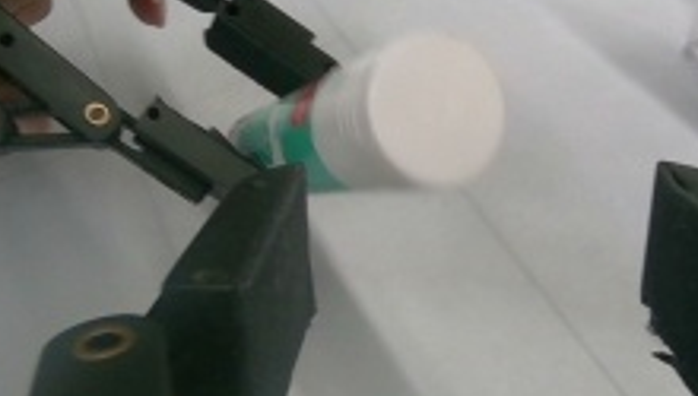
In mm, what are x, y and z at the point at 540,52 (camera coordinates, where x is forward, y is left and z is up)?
(259, -74, 57)

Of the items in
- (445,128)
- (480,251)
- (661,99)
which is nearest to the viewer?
(445,128)

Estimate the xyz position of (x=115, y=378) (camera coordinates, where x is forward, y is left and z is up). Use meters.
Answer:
(0.061, 0.020, -0.015)

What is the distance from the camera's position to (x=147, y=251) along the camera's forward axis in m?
0.233

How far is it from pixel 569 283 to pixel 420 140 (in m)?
0.095

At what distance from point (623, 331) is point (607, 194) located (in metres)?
0.048

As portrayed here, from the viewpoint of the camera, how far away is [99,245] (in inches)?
9.35

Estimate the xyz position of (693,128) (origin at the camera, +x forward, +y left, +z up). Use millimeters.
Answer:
(225, -118, 24)

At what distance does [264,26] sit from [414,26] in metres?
0.123

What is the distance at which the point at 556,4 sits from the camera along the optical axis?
0.275 meters

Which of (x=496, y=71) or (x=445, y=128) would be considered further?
(x=496, y=71)

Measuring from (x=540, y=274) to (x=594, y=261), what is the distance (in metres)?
0.017

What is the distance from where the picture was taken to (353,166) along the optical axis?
0.454ft

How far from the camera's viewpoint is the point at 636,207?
0.210 metres

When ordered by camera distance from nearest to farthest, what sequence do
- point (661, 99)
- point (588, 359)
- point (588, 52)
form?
point (588, 359) → point (661, 99) → point (588, 52)

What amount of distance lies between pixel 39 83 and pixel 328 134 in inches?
2.49

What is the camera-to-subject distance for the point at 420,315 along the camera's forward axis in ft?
0.661

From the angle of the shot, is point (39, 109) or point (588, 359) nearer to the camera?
point (39, 109)

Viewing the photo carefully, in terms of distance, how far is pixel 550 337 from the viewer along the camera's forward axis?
0.623 ft

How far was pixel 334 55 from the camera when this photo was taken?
278 mm

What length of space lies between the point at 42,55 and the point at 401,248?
0.372ft

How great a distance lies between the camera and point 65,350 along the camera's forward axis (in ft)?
0.215

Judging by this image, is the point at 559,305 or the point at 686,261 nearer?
the point at 686,261
